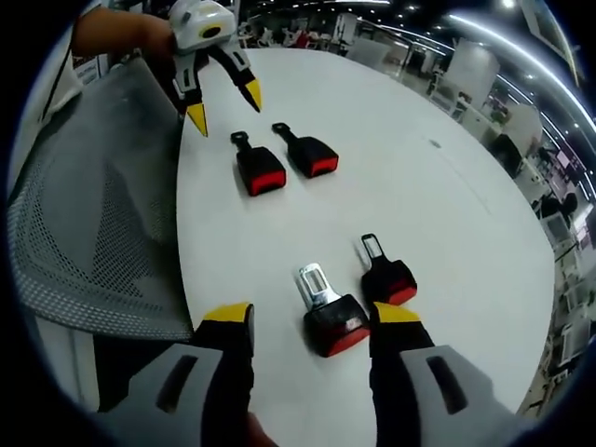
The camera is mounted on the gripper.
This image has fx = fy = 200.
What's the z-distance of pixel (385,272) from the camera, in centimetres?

18.7 centimetres

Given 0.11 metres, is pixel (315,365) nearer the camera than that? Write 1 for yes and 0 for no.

0

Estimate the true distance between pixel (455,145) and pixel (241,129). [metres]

0.730 metres

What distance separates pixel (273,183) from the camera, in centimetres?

24.5 centimetres

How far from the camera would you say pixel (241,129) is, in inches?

13.5 inches

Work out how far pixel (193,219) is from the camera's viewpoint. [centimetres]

21.7 centimetres

